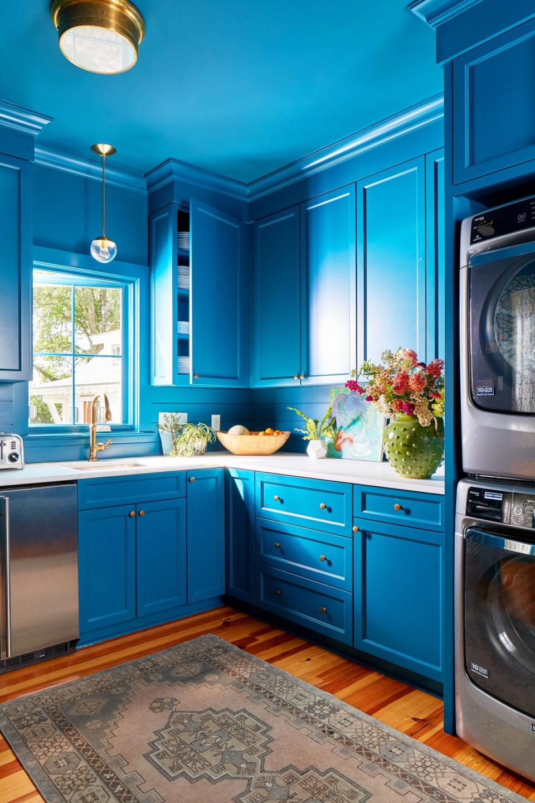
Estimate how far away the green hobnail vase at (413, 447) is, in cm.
233.2
